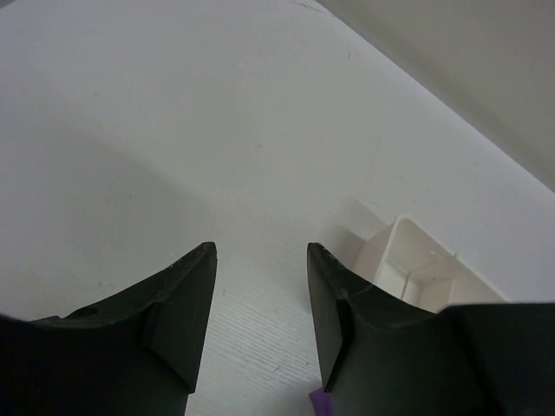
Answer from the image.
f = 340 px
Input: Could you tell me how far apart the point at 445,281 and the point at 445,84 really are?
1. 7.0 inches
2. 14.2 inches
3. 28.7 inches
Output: 2
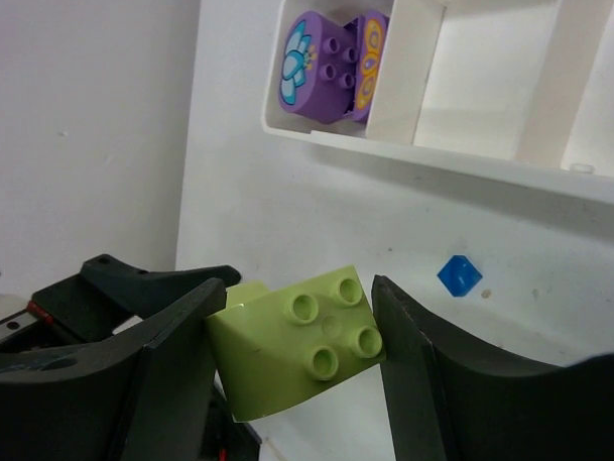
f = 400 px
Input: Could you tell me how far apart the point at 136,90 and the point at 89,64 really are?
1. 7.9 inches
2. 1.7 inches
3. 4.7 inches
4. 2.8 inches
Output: 4
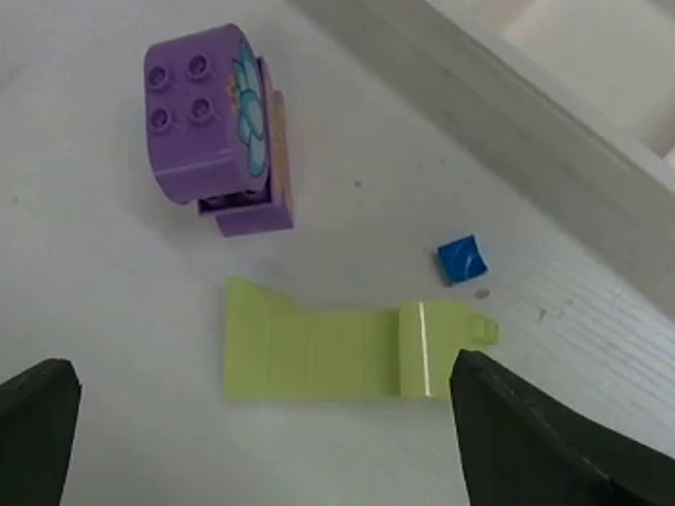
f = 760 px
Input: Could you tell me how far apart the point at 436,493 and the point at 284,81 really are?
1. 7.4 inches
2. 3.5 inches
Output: 1
